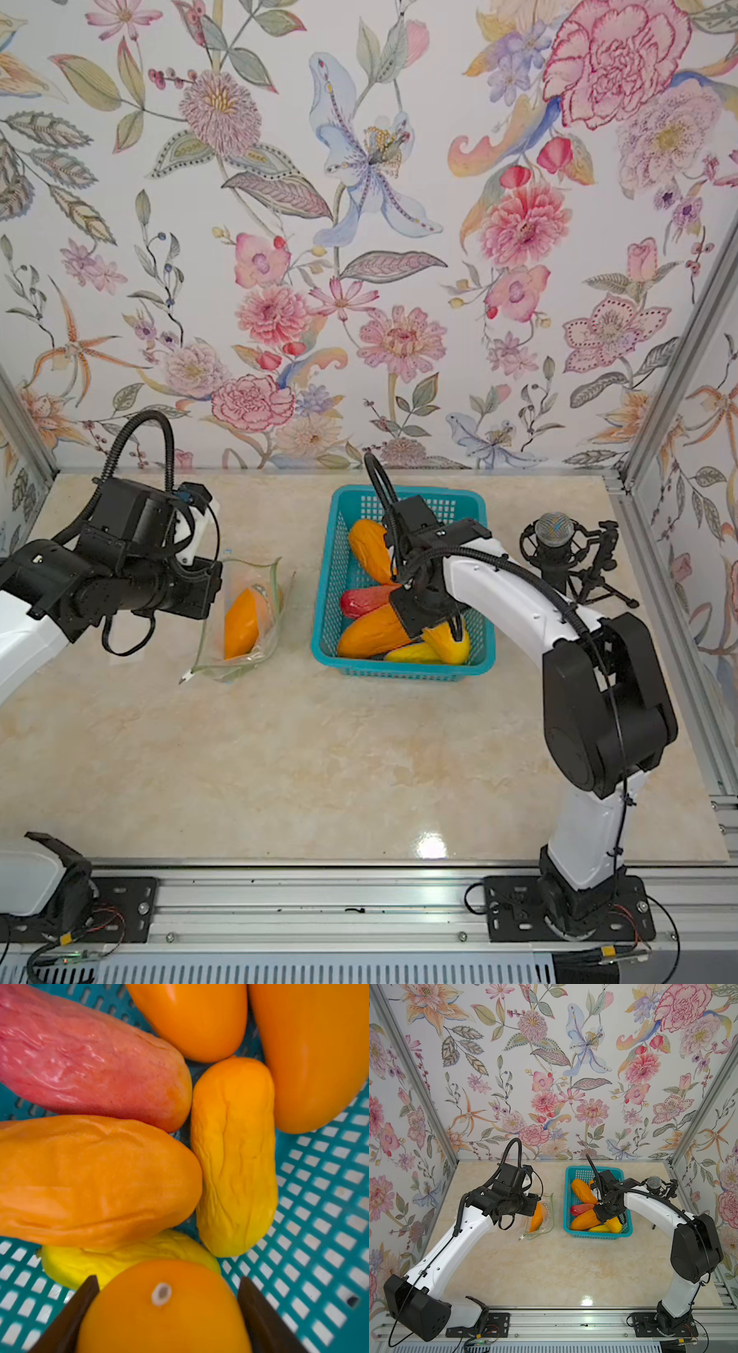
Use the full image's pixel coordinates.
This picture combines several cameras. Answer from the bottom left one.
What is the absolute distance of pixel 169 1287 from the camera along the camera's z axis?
67mm

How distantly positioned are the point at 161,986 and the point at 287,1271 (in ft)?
0.523

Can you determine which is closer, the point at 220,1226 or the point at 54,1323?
the point at 54,1323

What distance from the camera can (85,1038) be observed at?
94 millimetres

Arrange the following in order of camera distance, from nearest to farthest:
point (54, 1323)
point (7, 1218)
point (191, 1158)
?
point (54, 1323)
point (7, 1218)
point (191, 1158)

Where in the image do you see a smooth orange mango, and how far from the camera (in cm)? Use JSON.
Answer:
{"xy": [161, 1328], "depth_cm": 5.9}

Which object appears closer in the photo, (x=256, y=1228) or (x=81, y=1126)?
(x=81, y=1126)

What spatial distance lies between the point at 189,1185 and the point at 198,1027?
0.071 meters

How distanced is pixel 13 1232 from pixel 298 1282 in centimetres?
14.6

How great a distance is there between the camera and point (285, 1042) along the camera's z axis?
0.387 feet

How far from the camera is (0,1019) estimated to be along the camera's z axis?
8.3 cm

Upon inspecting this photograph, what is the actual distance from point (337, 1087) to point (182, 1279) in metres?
0.121

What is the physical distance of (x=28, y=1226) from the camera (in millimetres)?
86

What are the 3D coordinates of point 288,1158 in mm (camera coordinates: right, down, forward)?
(76, -7, 171)

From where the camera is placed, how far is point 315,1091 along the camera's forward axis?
0.407 ft

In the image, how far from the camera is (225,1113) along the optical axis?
0.116 metres

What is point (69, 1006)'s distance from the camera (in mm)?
94

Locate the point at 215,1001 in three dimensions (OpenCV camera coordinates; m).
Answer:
(0.014, -0.072, 0.105)
